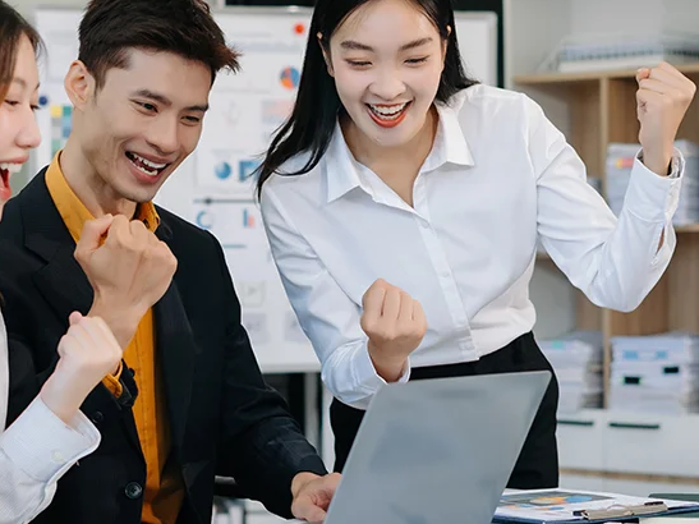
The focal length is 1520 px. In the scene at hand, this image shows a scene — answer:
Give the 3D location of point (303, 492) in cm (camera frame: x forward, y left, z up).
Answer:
(220, 7, -33)

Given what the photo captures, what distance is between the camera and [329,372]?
247 cm

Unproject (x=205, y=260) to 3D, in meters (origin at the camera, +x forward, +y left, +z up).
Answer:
(2.55, 0.24, 0.00)

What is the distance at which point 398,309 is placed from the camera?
79.9 inches

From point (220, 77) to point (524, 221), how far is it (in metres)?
2.59

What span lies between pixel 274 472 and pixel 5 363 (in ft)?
1.81

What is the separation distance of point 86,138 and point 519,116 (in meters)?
0.76

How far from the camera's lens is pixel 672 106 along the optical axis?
7.45 ft

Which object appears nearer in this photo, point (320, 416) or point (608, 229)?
point (608, 229)

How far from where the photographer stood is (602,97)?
4.87 meters

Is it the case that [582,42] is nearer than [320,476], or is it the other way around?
[320,476]

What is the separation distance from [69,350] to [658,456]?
10.7 ft

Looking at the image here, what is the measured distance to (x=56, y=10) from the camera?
4.95 metres

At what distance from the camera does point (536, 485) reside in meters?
2.62

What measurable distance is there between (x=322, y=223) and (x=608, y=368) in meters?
2.49

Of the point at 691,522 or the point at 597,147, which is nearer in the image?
the point at 691,522

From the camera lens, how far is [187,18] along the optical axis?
2.36 metres

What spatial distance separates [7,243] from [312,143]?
0.57 meters

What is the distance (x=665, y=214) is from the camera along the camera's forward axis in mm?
2356

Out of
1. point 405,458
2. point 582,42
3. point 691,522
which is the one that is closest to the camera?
point 405,458

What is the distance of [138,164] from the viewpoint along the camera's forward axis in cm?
232

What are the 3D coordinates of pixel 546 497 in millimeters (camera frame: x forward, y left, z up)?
(2210, -284, -341)

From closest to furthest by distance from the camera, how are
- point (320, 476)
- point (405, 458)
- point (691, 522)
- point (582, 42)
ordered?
point (405, 458)
point (691, 522)
point (320, 476)
point (582, 42)
